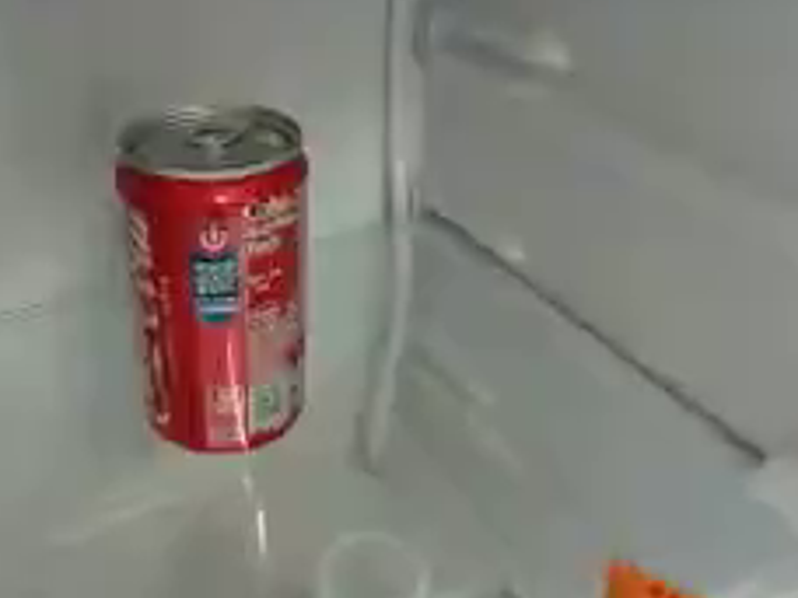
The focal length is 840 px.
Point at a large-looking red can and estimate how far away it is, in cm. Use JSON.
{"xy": [211, 180], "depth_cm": 22.6}
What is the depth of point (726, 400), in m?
0.293
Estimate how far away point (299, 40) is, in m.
0.370
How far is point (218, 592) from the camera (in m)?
0.442
